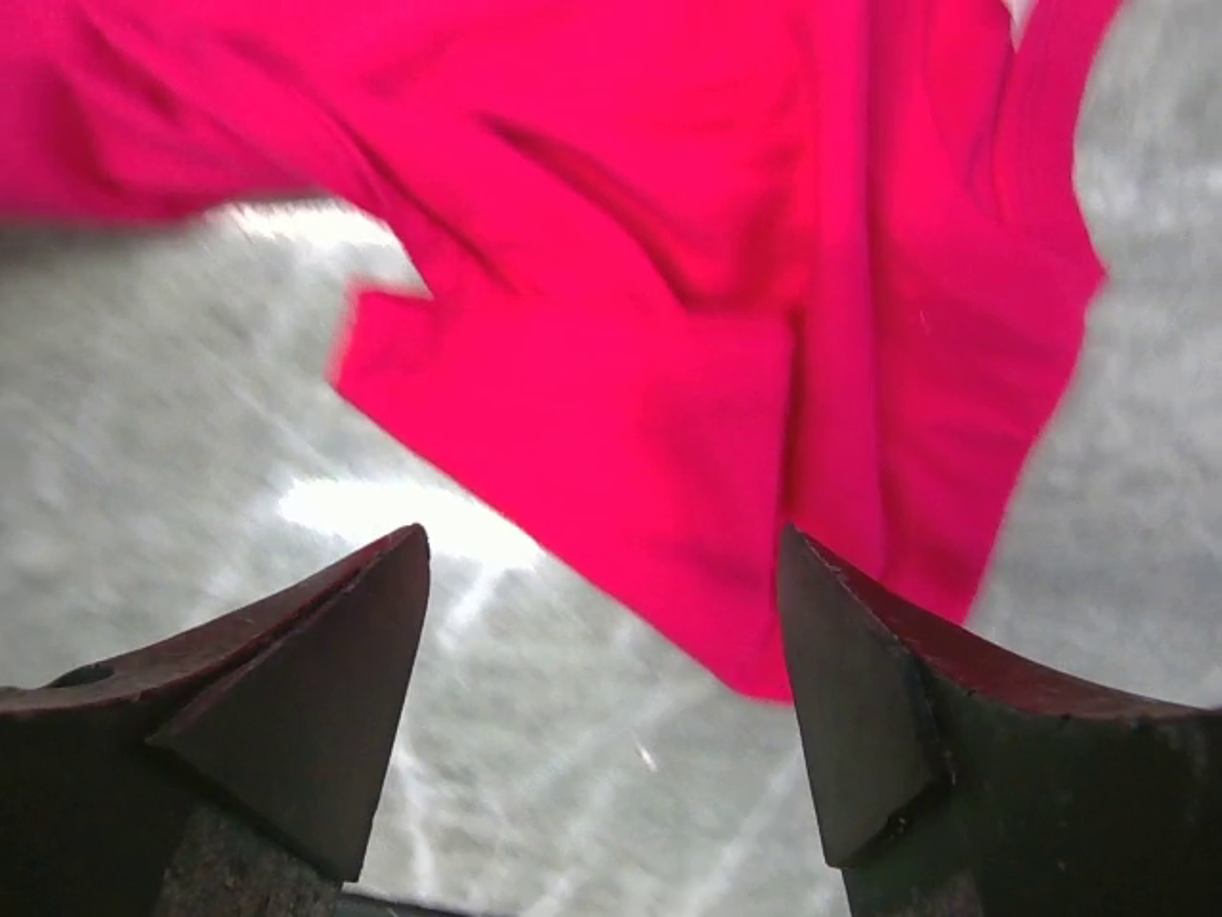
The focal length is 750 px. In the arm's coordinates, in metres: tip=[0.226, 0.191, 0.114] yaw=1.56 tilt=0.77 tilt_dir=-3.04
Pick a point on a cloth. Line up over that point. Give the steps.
Cloth: pixel (757, 262)
Going straight down, the gripper lands at: (644, 479)
Error right in the image ≈ 0.034 m
Error up in the image ≈ 0.068 m
Image right, in the arm's axes = (cos(yaw), sin(yaw)) = (cos(1.56), sin(1.56)) = (0.011, 1.000)
Image up, in the arm's axes = (-sin(yaw), cos(yaw)) = (-1.000, 0.011)
Move = error right · image right + error up · image up = 0.034 · (0.011, 1.000) + 0.068 · (-1.000, 0.011) = (-0.068, 0.035) m
New position = tip + move = (0.226, 0.191) + (-0.068, 0.035) = (0.158, 0.226) m
Distance to move = √((-0.068)² + 0.035²) = 0.076 m
Lined up already (within 0.02 m)? 0.076 ≥ 0.02, so no
